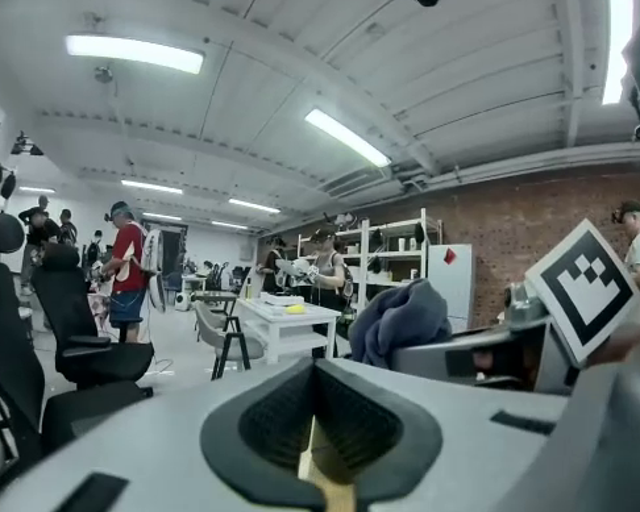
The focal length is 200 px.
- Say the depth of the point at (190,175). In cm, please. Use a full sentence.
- The point at (190,175) has a depth from the camera of 366.7 cm.
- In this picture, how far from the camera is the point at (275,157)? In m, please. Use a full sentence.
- From the viewpoint of this photo, the point at (275,157) is 3.090 m away.
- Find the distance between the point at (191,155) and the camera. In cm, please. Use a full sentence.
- The camera is separated from the point at (191,155) by 293.2 cm.
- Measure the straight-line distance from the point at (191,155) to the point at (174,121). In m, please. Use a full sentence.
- The distance separating the point at (191,155) and the point at (174,121) is roughly 0.946 m.
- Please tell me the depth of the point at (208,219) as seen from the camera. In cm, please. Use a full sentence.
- The estimated depth of the point at (208,219) from the camera is 508.8 cm.
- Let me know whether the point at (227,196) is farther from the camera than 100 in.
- yes
